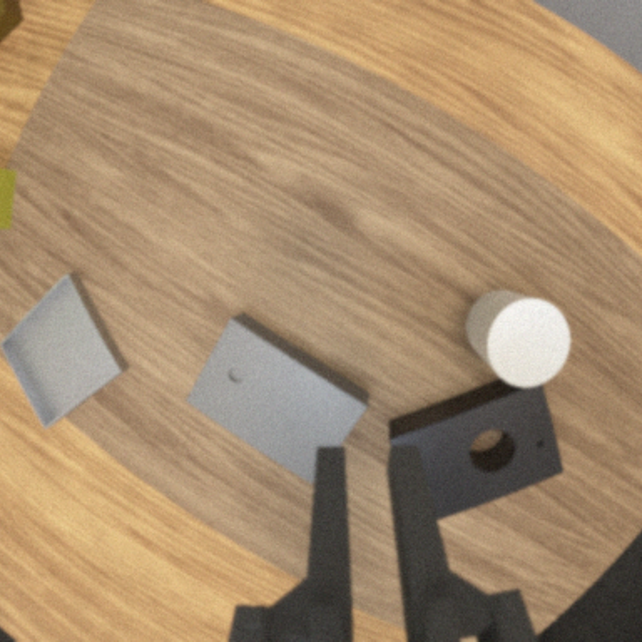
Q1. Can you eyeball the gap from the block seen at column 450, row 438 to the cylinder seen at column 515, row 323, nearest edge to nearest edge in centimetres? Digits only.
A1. 1.0

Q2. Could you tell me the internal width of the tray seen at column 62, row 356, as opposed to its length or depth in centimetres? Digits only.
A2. 8.3

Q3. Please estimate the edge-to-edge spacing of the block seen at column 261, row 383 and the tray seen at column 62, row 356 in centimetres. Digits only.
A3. 6.2

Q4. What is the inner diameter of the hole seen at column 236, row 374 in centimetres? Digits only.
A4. 1.0

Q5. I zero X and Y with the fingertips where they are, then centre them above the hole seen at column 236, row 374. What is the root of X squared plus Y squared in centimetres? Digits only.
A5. 8.9

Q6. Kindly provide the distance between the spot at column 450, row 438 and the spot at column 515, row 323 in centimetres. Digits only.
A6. 8.5

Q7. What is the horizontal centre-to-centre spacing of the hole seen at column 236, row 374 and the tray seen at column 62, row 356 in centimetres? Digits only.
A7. 17.0

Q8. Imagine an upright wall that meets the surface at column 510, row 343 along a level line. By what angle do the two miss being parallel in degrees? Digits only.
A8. 90

